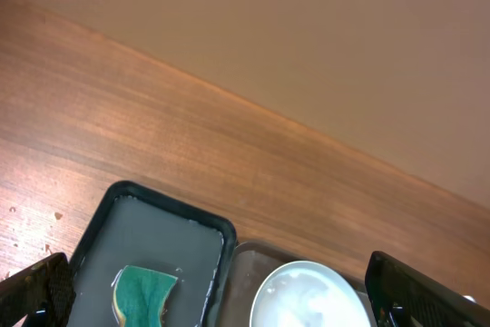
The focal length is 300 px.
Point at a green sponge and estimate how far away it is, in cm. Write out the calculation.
Location: (143, 286)
Edges: (113, 292), (163, 305)
Size in the image = √((163 − 113)² + (305 − 292)²) = 52 px
True size ≈ 6.2 cm
Distance = focal length × true size ÷ size in the image = 300 × 6.2 ÷ 52 = 35.8 cm
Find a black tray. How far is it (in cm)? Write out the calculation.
Location: (138, 212)
Edges: (74, 253), (231, 255)
Size in the image = √((231 − 74)² + (255 − 253)²) = 157 px
True size ≈ 20.5 cm
Distance = focal length × true size ÷ size in the image = 300 × 20.5 ÷ 157 = 39.2 cm
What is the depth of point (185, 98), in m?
0.549
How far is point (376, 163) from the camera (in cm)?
60.6
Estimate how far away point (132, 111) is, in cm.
50.4
